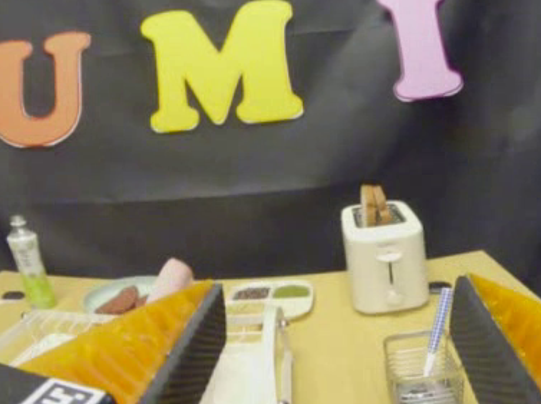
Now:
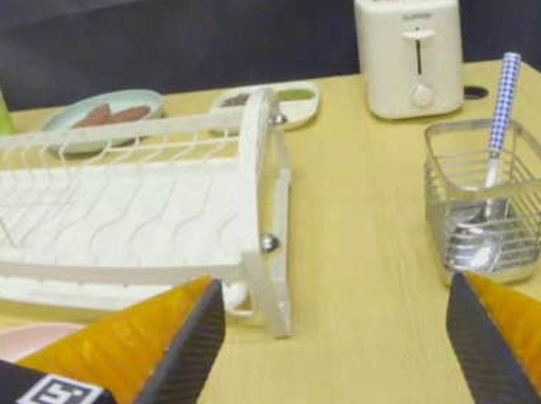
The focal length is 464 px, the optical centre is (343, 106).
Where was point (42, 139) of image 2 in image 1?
[89, 317]
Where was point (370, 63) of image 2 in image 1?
[353, 274]
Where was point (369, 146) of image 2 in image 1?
[352, 334]
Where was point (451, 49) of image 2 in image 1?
[416, 264]
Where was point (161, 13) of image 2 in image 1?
[179, 210]
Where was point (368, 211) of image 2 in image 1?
[349, 387]
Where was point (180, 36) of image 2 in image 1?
[195, 231]
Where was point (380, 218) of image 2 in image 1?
[358, 392]
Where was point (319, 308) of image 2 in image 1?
out of view
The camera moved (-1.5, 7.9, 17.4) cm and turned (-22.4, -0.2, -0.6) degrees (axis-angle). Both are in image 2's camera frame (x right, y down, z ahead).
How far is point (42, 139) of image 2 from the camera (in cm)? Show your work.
Same point in image 1: (89, 317)
Lens distortion: too large to triangulate
Depth by eye ≈ 44.1 cm
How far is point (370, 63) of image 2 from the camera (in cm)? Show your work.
Same point in image 1: (353, 274)
Lens distortion: too large to triangulate
Depth by eye ≈ 57.8 cm
